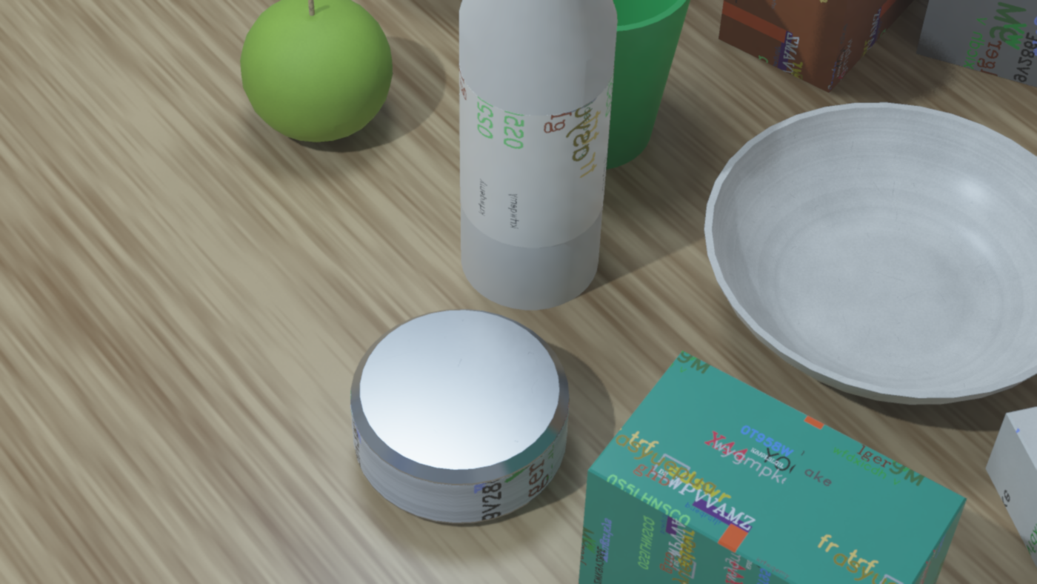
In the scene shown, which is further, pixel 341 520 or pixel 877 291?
pixel 877 291

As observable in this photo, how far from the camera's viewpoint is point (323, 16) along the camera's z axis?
802 mm

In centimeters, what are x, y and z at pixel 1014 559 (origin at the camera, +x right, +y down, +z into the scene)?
(19.0, 10.3, 70.3)

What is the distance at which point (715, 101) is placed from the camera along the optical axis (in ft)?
2.832

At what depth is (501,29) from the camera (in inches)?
26.33

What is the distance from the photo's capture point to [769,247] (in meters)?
0.792

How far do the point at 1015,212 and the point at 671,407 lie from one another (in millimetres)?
228

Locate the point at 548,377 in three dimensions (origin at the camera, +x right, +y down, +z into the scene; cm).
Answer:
(1.2, 3.3, 71.1)

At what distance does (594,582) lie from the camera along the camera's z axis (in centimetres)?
68.3

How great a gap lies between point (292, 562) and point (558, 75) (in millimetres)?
209

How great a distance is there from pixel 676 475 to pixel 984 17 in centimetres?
33.6

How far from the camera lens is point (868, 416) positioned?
2.446 ft

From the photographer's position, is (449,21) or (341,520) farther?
(449,21)

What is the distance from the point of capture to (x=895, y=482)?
2.071 ft

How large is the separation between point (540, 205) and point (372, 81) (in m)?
0.123

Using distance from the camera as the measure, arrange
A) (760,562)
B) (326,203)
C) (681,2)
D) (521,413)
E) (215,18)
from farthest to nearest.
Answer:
(215,18) → (326,203) → (681,2) → (521,413) → (760,562)

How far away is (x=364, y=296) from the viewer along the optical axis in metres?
0.782
